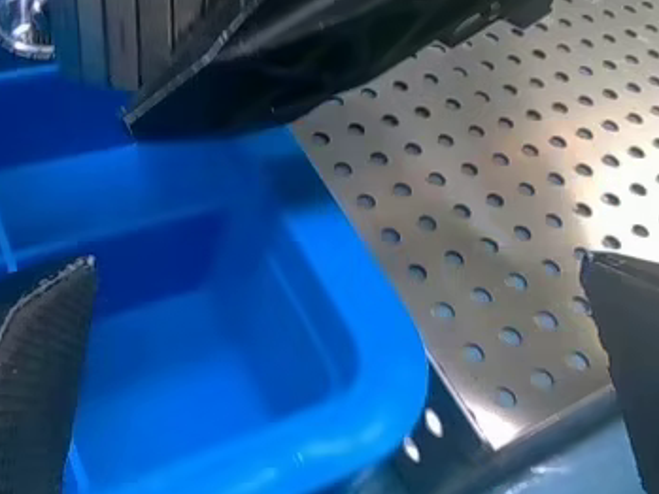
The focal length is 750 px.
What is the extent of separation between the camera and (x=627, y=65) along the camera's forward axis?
366mm

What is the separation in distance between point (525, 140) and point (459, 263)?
0.078 metres

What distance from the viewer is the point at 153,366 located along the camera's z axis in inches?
7.60

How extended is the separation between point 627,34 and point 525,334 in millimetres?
217

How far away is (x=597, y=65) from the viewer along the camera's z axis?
0.359 meters

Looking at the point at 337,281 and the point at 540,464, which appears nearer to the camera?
the point at 337,281

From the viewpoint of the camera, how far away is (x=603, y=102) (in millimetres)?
341

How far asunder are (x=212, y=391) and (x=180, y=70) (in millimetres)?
104

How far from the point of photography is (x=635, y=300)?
95mm

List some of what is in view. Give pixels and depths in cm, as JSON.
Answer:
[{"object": "steel tray", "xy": [561, 136], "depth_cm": 31.9}]

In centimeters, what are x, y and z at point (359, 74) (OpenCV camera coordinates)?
(0.5, -2.9, 12.6)

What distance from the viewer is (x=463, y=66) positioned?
1.088 ft

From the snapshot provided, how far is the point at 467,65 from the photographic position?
33.4 cm

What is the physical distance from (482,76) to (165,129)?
0.238 metres

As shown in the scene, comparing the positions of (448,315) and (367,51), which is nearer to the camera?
(367,51)

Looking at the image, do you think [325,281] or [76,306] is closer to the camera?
[76,306]

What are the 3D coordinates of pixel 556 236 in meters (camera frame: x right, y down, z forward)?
(0.083, -0.004, 0.281)

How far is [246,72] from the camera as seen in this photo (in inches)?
4.52
